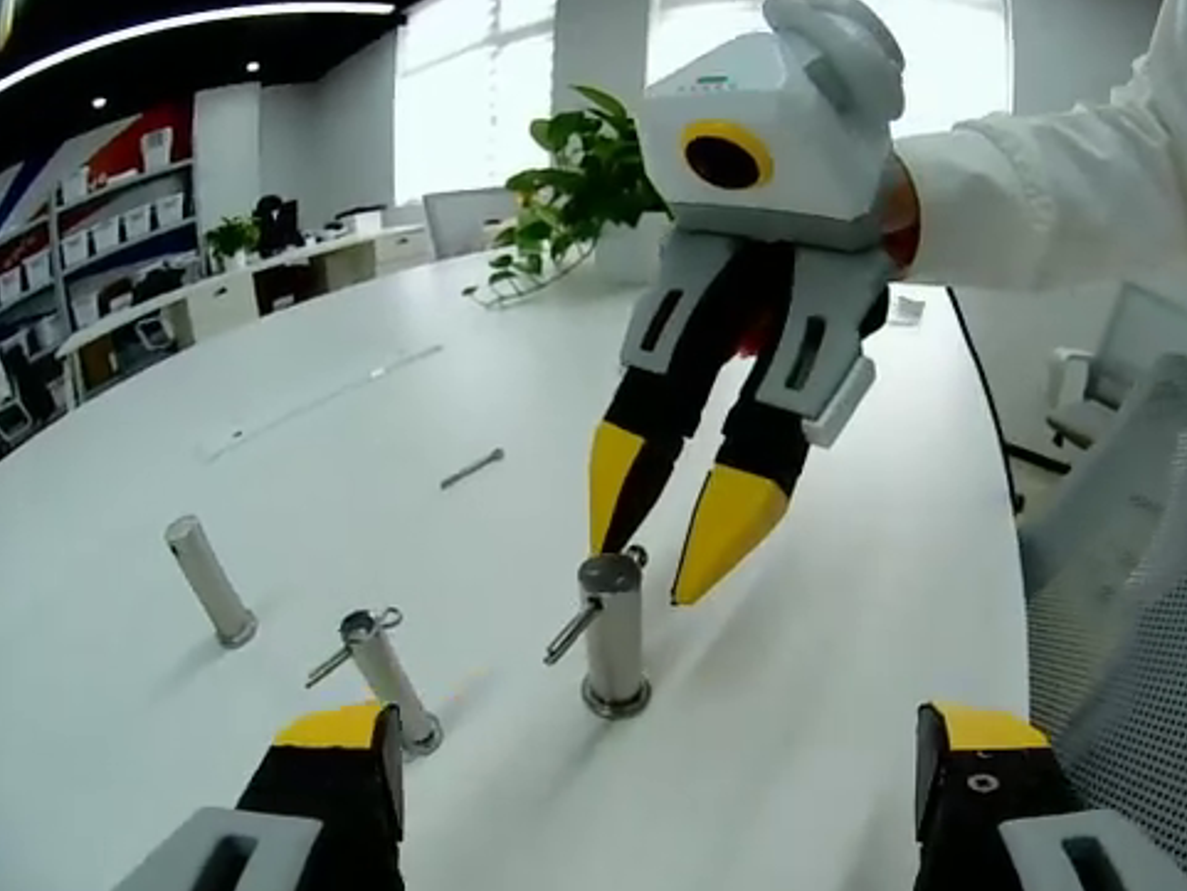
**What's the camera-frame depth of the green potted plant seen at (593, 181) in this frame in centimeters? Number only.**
72.1

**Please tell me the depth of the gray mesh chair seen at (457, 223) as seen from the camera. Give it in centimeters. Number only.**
146.2

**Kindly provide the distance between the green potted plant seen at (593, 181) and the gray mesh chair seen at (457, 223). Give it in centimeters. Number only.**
98.6

